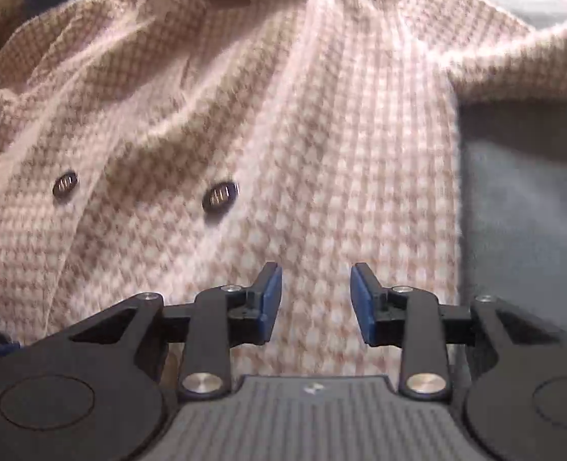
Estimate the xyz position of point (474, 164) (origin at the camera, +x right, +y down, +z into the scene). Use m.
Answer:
(0.118, -0.040, 0.215)

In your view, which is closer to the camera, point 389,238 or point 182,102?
point 389,238

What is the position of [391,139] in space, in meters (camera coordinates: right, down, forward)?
(0.067, -0.056, 0.229)

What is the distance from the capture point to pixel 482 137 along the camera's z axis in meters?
0.223

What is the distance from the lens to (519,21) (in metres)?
0.258

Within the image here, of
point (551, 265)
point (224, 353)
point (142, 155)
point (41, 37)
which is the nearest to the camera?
point (224, 353)

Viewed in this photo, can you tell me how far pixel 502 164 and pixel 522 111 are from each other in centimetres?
5.5

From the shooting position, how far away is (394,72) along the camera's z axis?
0.837 feet

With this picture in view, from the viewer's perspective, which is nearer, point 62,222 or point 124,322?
point 124,322

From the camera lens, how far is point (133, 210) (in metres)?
0.235

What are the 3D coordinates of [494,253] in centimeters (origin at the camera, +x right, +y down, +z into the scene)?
(11.6, 1.5, 19.0)

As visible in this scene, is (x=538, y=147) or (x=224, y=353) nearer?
(x=224, y=353)

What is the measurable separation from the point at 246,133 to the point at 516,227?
7.10 inches

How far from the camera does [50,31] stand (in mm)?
360

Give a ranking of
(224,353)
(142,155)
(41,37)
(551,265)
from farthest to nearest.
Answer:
(41,37) > (142,155) > (551,265) > (224,353)

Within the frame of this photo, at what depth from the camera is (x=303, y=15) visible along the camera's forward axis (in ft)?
0.994

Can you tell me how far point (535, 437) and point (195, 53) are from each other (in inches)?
13.32

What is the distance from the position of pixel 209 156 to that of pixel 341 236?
10.3cm

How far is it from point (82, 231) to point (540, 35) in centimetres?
35.2

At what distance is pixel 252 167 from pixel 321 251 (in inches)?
2.57

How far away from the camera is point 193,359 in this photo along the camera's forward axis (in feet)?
0.230

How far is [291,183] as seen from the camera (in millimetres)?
217

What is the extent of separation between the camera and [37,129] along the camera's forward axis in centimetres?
28.5
